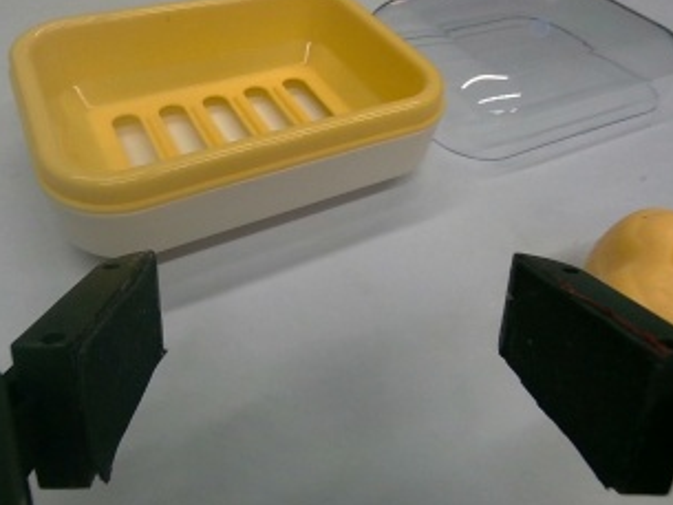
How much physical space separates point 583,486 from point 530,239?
3.15 inches

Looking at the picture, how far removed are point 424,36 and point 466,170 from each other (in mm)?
104

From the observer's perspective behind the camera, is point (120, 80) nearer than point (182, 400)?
No

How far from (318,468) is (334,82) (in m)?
0.15

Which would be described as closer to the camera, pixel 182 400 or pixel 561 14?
pixel 182 400

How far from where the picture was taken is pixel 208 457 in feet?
0.37

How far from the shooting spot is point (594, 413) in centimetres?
7.7

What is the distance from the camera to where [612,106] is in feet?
0.77

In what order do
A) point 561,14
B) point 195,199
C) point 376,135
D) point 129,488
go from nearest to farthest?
point 129,488 → point 195,199 → point 376,135 → point 561,14

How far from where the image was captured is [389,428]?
0.406 ft

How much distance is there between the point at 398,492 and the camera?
0.375ft

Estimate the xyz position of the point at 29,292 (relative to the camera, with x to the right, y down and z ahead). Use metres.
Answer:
(-0.090, 0.012, 0.131)

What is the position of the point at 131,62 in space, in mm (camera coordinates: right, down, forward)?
(-77, -71, 172)

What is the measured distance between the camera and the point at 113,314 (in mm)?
70

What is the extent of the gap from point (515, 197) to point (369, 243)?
0.06 m

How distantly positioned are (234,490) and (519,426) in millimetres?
75

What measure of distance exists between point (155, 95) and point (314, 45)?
0.07 m

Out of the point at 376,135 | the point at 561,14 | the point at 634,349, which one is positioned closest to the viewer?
the point at 634,349

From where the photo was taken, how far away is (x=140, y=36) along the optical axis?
0.554ft

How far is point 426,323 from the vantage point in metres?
0.14

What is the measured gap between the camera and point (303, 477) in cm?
11.3

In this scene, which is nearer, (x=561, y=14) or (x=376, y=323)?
(x=376, y=323)

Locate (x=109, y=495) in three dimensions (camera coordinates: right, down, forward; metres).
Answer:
(-0.052, 0.055, 0.103)
